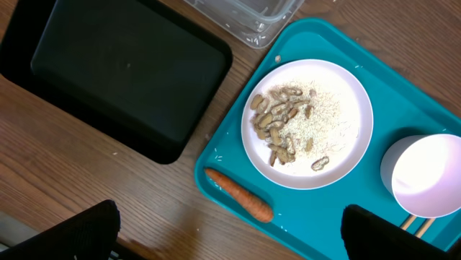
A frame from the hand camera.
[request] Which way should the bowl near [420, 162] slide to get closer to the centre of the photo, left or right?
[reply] left
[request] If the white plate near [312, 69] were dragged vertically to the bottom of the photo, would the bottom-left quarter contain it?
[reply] no
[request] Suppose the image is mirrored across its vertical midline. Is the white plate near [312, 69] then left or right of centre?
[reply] left
